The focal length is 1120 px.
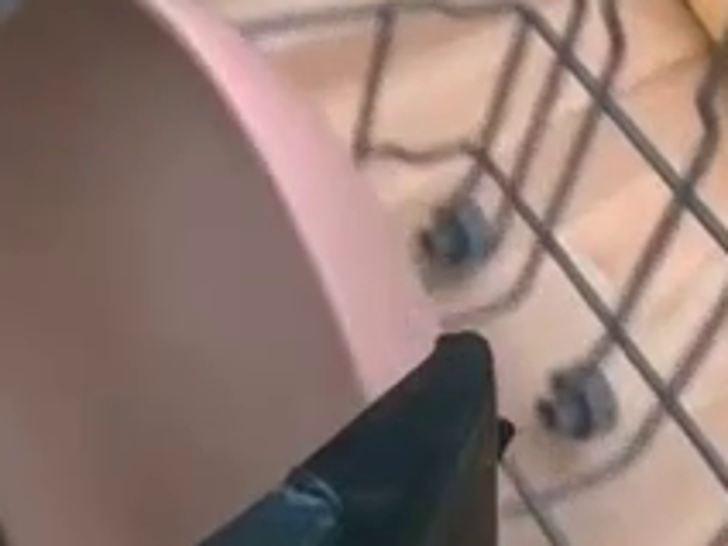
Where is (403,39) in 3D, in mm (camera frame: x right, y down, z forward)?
(19, -104, 493)

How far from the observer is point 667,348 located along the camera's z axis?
414 millimetres

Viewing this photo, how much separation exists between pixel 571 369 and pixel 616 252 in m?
0.076

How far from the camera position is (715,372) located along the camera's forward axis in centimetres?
41.1

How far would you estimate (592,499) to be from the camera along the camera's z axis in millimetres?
368

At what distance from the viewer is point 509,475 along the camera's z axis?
1.199 ft

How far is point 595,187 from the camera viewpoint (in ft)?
1.512

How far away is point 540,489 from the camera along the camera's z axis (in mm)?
366

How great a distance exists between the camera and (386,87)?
1.548 ft

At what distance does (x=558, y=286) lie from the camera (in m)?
0.422

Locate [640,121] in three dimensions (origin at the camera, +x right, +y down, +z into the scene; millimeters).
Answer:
(126, -69, 491)

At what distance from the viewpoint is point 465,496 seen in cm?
8.4

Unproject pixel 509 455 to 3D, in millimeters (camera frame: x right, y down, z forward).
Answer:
(50, 60, 372)
